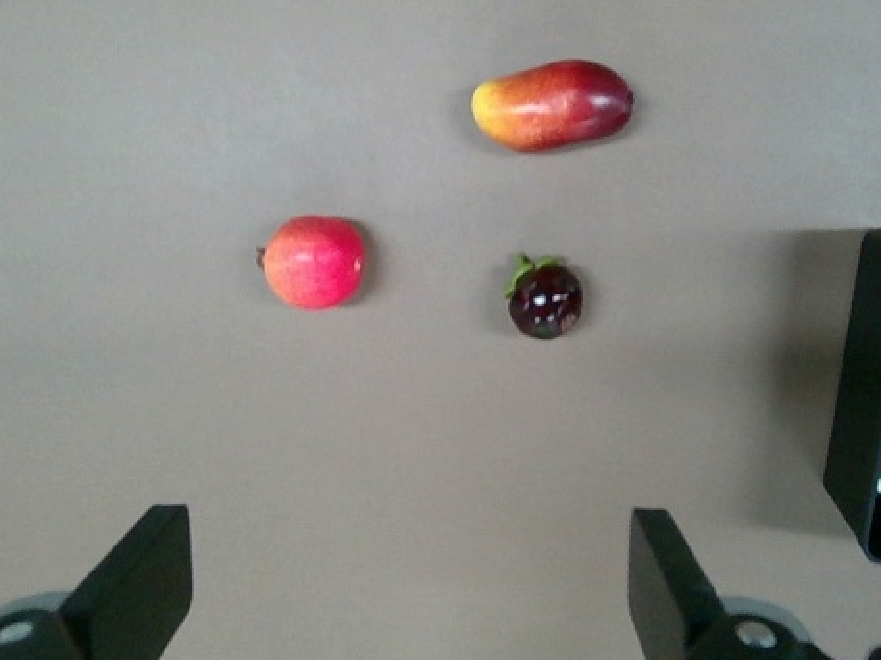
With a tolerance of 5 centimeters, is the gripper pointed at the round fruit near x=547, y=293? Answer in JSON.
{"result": false}

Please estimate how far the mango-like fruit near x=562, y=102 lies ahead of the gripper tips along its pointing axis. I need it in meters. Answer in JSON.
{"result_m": 0.406}

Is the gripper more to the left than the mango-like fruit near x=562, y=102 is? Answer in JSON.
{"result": true}

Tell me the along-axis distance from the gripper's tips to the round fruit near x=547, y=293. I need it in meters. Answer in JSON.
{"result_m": 0.413}

